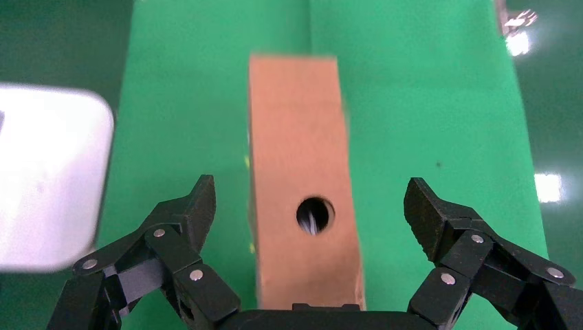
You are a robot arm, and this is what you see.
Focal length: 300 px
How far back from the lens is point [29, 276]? 37.4 cm.
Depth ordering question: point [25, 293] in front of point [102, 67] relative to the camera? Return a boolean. True
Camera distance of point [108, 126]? 41.1 cm.
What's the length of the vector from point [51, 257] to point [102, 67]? 26.7 cm.
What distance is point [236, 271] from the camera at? 36.0 cm.
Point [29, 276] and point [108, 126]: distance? 21.2 cm.
